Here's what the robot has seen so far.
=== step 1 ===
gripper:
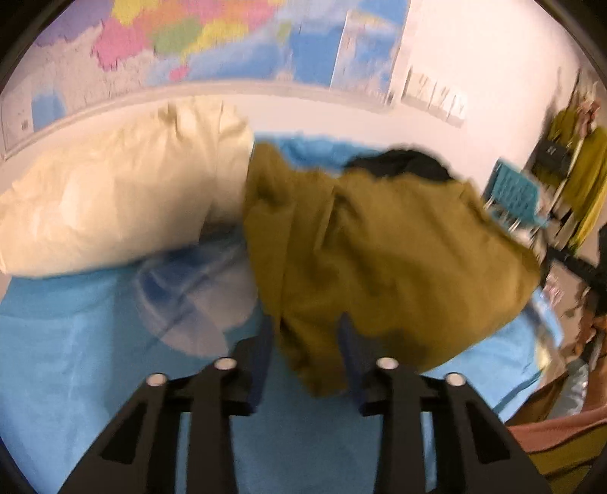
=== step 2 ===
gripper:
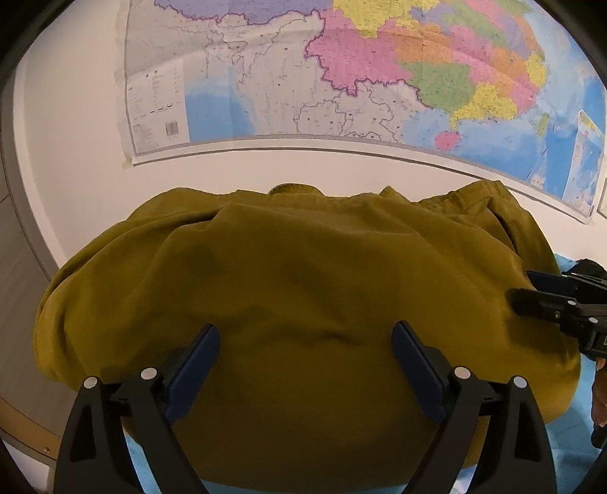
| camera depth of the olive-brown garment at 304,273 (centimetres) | 12 |
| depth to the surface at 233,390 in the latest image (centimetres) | 9 |
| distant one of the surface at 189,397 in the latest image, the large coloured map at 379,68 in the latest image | large coloured map at 379,68 in the latest image |
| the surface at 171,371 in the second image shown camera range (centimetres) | 7 |
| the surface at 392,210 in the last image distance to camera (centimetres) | 17 |
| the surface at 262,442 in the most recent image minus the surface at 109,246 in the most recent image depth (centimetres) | -3 |
